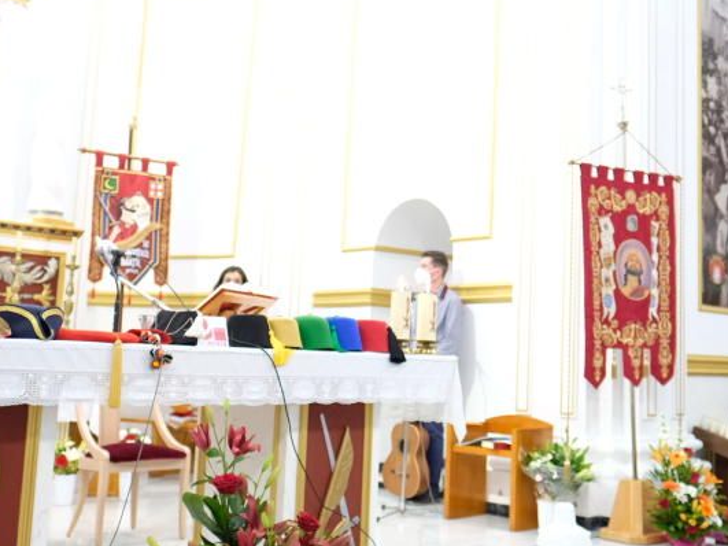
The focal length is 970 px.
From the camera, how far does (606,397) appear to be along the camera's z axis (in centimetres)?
732

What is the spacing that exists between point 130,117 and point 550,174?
5821mm

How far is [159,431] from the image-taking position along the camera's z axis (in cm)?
668

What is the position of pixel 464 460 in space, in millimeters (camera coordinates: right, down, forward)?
(787, 1461, 7623)

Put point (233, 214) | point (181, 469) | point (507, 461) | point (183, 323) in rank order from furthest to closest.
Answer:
point (233, 214), point (507, 461), point (181, 469), point (183, 323)

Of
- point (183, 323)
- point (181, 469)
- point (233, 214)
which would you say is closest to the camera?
point (183, 323)

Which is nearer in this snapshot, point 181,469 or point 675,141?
point 181,469

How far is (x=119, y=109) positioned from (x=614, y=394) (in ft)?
23.2

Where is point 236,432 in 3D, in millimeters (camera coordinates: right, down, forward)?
(-455, 578, 3634)

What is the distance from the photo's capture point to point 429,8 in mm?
9248

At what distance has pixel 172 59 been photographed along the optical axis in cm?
1166

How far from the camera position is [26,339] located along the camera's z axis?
3673 millimetres

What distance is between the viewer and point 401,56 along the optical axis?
950cm

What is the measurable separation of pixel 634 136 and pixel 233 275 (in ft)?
13.5

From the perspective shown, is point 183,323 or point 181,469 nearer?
point 183,323

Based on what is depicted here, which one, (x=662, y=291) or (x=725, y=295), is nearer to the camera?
(x=662, y=291)

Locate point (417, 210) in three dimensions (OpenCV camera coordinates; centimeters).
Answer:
(54, -62, 968)

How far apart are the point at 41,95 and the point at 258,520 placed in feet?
21.5

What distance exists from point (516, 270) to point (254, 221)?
384 cm

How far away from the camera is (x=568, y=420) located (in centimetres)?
734

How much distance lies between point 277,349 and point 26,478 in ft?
3.65

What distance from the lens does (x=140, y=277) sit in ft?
33.5

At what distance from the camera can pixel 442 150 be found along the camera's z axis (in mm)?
8934
